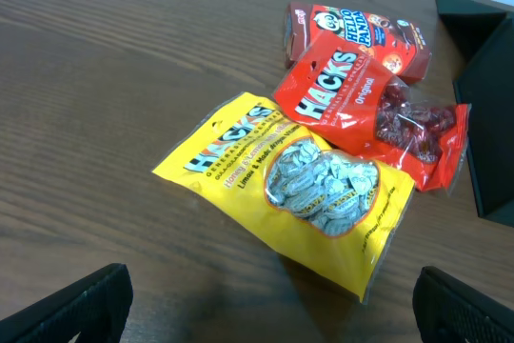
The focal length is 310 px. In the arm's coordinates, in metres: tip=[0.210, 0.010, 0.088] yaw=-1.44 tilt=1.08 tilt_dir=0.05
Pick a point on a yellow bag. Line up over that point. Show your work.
Yellow bag: pixel (318, 200)
Spot straight below the gripper: (239, 331)
Error right in the picture ≈ 0.040 m
Error up in the picture ≈ 0.068 m
Picture right, in the arm's axes = (cos(yaw), sin(yaw)) = (cos(-1.44), sin(-1.44)) = (0.130, -0.991)
Picture up, in the arm's axes = (-sin(yaw), cos(yaw)) = (0.991, 0.130)
Move = error right × picture right + error up × picture up = 0.040 × (0.130, -0.991) + 0.068 × (0.991, 0.130) = (0.073, -0.031) m
New position = tip + move = (0.210, 0.010) + (0.073, -0.031) = (0.283, -0.021) m
Distance to move = √(0.073² + (-0.031)²) = 0.079 m
Lined up before moving (within 0.02 m)? 0.079 ≥ 0.02, so no
